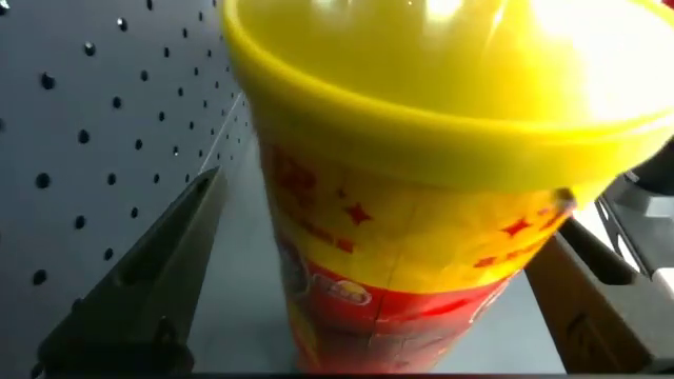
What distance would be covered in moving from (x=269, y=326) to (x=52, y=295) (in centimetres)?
12.1

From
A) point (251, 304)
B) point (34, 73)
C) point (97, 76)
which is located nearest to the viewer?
point (34, 73)

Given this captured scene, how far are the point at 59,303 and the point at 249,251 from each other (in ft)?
0.436

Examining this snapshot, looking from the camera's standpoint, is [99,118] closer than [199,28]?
Yes

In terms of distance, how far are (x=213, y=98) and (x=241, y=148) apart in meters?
0.072

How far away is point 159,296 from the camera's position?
7.6 cm

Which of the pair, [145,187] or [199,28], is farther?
[199,28]

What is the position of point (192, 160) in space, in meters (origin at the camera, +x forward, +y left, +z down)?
(0.237, 0.099, -0.024)

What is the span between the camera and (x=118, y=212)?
0.547 feet

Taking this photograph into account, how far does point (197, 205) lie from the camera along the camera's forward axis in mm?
100

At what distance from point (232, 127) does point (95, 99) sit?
0.160 m

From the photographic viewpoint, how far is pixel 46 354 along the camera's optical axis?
62mm

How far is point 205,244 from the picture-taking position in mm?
105

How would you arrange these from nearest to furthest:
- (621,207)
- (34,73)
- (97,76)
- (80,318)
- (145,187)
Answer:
1. (80,318)
2. (34,73)
3. (97,76)
4. (145,187)
5. (621,207)

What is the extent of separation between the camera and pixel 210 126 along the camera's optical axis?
0.264m

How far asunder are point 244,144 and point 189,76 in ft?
0.387

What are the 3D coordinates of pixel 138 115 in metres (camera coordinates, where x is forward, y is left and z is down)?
(0.179, 0.103, -0.042)

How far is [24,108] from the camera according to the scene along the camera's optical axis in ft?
0.391

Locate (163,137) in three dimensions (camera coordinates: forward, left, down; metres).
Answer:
(0.202, 0.101, -0.034)

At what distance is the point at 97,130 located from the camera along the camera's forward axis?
152 mm

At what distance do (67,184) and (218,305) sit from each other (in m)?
0.126

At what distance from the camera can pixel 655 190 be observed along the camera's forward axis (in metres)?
0.474

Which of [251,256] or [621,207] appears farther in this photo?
[621,207]
